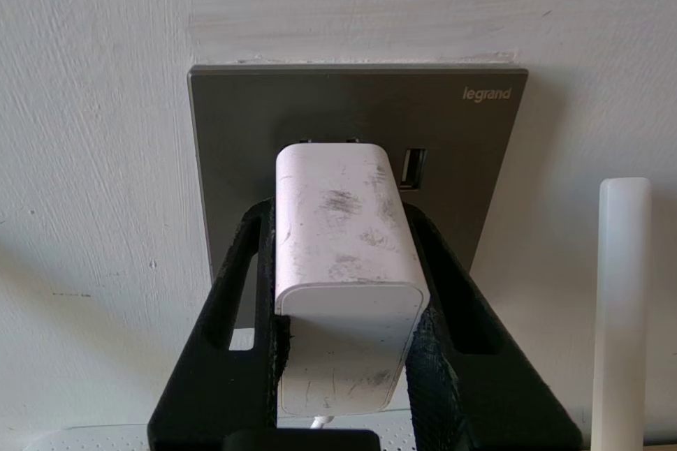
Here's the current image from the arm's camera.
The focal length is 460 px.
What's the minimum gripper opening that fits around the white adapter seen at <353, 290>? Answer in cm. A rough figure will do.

Approximately 3 centimetres

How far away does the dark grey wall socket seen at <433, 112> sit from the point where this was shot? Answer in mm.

Approximately 123 millimetres

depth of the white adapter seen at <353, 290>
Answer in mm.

Approximately 89 millimetres

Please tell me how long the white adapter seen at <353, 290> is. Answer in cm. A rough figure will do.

Approximately 7 centimetres

